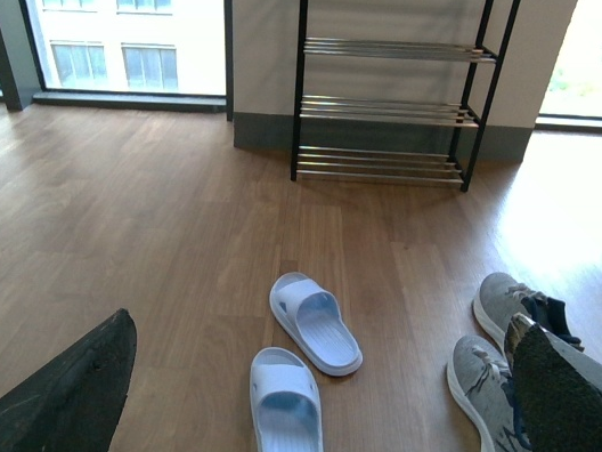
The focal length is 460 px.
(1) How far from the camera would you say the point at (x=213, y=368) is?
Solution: 71.8 cm
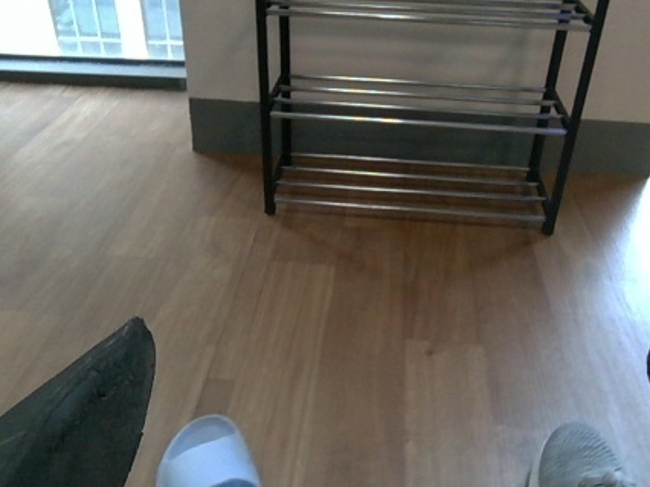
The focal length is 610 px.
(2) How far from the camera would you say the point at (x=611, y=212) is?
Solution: 106.8 cm
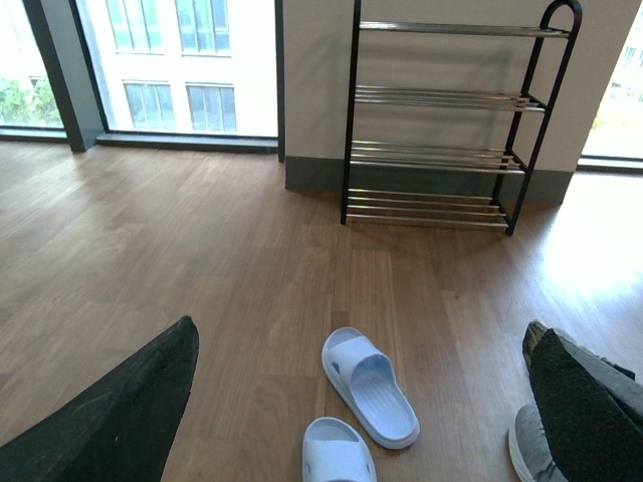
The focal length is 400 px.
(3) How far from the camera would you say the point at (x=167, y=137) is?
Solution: 180.0 cm
